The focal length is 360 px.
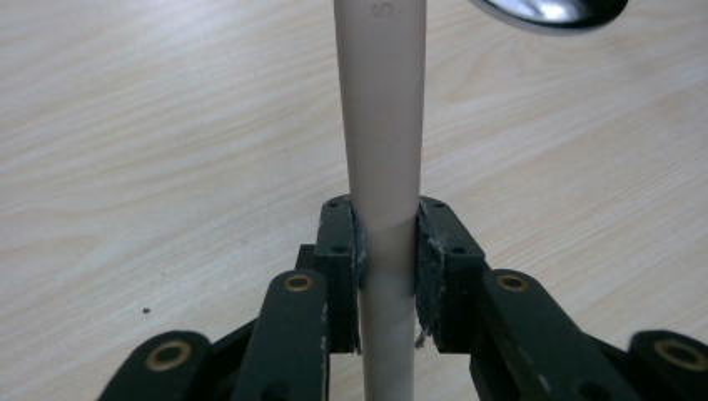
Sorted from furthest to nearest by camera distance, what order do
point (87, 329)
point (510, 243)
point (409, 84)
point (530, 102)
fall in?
point (530, 102) > point (510, 243) > point (87, 329) > point (409, 84)

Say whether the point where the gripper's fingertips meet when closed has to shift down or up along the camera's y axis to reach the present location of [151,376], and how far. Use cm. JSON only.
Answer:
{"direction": "down", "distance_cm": 1.8}

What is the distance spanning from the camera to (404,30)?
0.067m

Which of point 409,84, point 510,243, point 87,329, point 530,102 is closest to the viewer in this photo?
point 409,84

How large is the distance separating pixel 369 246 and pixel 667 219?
0.679ft

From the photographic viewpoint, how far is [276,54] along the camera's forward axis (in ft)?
0.729

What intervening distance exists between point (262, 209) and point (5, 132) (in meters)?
0.137

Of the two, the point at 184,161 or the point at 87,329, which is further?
the point at 184,161

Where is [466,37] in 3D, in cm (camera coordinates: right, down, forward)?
(7.6, -11.1, 24.5)

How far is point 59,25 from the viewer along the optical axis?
212 mm

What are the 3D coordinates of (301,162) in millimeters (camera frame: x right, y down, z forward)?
(-29, -21, 198)

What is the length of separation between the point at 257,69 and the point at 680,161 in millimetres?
264

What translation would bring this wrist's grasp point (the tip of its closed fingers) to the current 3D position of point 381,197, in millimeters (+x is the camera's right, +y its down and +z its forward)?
(-3, -8, -28)

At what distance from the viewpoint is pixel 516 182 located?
8.09 inches

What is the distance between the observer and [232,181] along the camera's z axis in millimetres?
190

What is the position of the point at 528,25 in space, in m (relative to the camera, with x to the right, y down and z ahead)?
(0.124, -0.124, 0.256)

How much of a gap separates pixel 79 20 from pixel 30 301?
16.4 cm

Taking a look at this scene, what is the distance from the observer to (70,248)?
16.8 centimetres

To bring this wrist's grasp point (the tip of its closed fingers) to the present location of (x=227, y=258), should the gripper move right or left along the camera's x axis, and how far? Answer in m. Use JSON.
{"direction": "left", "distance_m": 0.071}

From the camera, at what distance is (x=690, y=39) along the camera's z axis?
10.36 inches

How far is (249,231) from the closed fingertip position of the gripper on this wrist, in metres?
0.092

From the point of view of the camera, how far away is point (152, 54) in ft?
0.697

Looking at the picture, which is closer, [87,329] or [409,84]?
[409,84]

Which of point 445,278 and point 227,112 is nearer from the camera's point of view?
point 445,278

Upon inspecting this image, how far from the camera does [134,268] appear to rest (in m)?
0.168

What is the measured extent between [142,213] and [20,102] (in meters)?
0.094

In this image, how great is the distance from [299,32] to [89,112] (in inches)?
5.07
